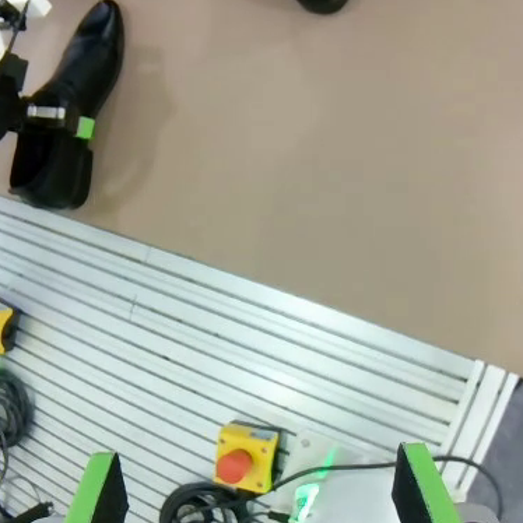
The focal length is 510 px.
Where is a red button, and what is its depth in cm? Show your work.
Location: (234, 464)
Endpoints: (221, 478), (246, 453)
Size in the image = √((246 - 221)² + (478 - 453)²) = 35 px
Real size ≈ 4.5 cm
Distance from the camera = focal length × real size / size in the image = 510 × 4.5 / 35 = 65.6 cm
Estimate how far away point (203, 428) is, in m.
0.721
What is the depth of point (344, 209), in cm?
49.3
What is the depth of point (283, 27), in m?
0.489
